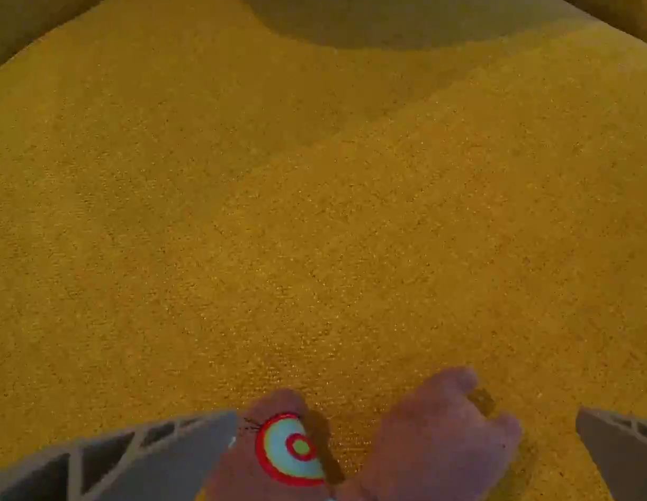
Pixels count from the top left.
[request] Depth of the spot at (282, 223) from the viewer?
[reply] Roughly 275 mm
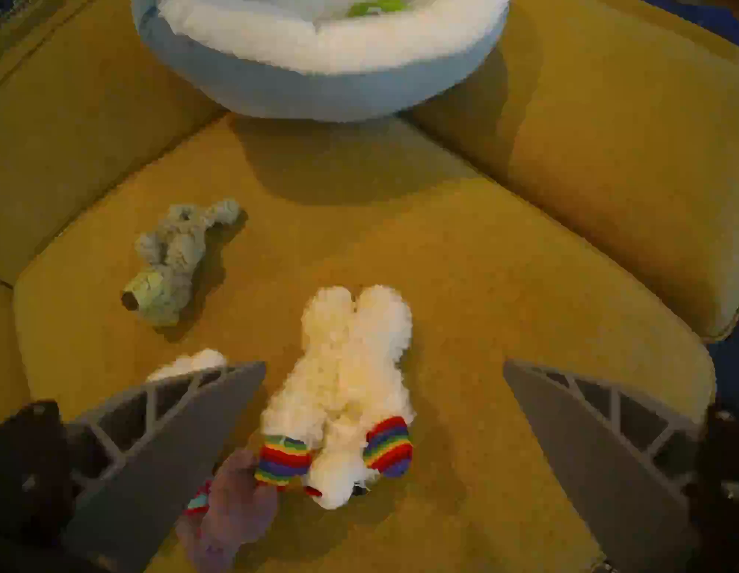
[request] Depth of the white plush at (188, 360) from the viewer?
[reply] Roughly 250 mm
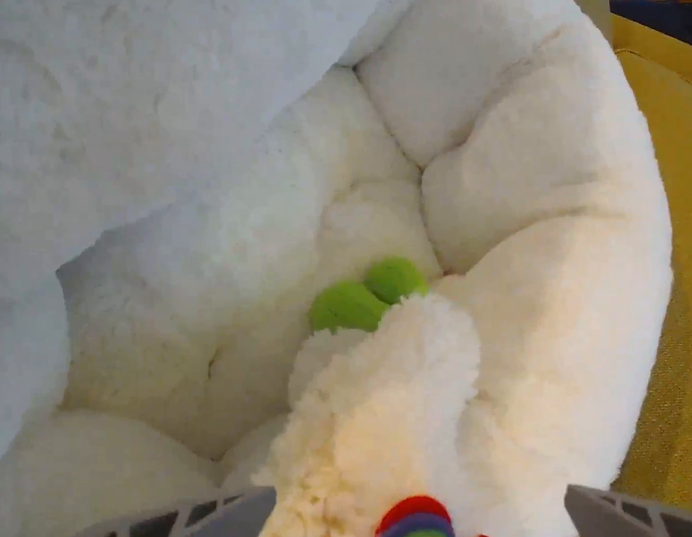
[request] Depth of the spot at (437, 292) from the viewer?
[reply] Roughly 303 mm
